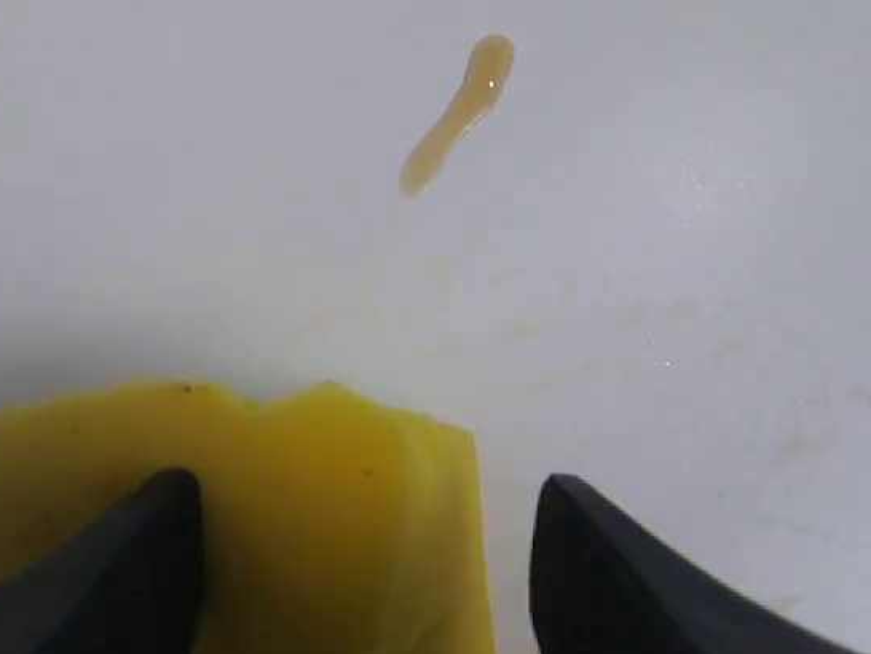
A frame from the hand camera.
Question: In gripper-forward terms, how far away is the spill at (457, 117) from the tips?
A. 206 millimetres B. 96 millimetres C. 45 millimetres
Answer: B

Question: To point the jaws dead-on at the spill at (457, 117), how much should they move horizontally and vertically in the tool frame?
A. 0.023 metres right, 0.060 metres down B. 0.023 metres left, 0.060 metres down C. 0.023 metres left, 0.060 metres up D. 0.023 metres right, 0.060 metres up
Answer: D

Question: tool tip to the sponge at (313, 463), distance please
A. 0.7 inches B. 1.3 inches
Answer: A

